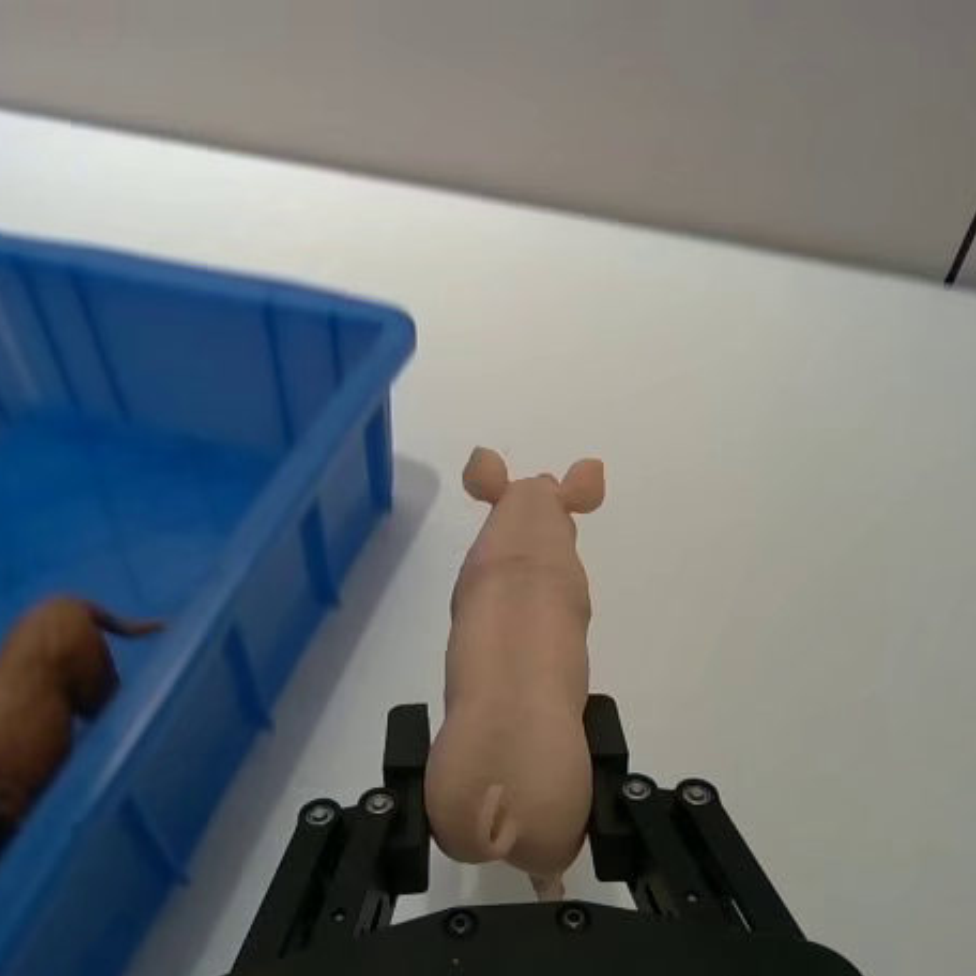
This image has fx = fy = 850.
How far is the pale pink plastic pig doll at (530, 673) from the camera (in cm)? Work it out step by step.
Physical span ≈ 2.7 cm
Endpoints: (445, 666), (586, 679)
Span in the image = sqrt((586 - 445)^2 + (679 - 666)^2) = 142 px
Depth = focal length * physical span / span in the image = 850 * 2.7 / 142 = 16.2 cm
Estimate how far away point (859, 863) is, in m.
0.220
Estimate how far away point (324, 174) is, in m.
0.508
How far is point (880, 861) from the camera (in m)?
0.221
